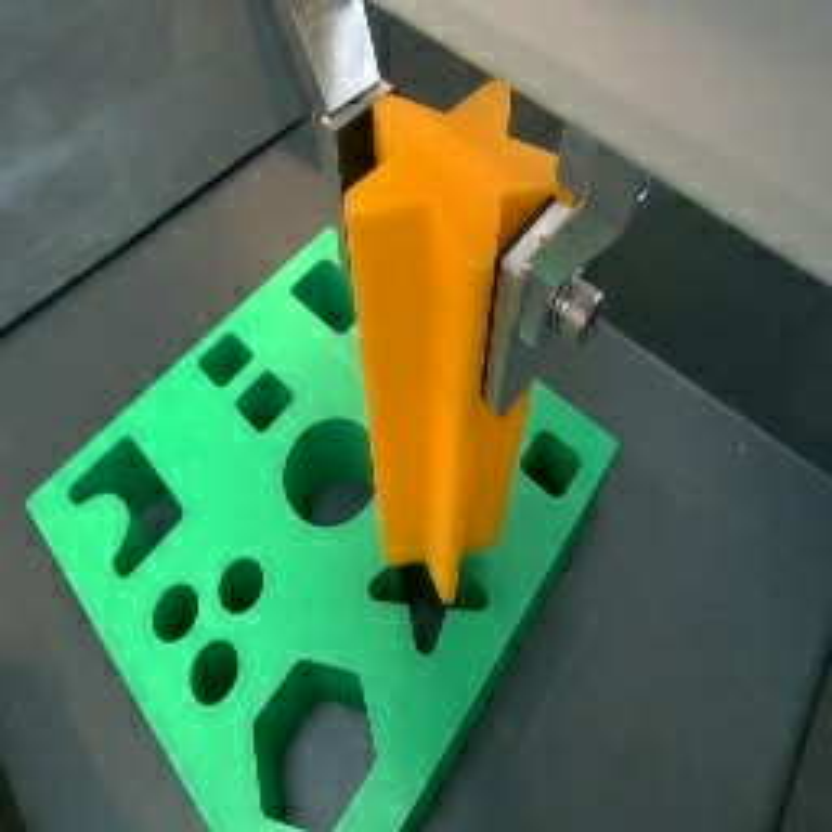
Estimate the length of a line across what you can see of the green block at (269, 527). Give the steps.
Actual size ≈ 23.5 cm
Endpoints: (119, 417), (488, 688)
Apparent size = √((488 - 119)² + (688 - 417)²) = 458 px
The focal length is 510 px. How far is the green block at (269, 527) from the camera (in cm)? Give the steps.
Depth = focal length · actual size / apparent size = 510 · 23.5 / 458 = 26.2 cm
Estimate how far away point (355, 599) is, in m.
0.241
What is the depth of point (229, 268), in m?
0.429
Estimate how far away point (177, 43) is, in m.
0.471
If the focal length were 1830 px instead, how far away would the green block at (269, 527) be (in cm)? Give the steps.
Depth = focal length · actual size / apparent size = 1830 · 23.5 / 458 = 93.9 cm
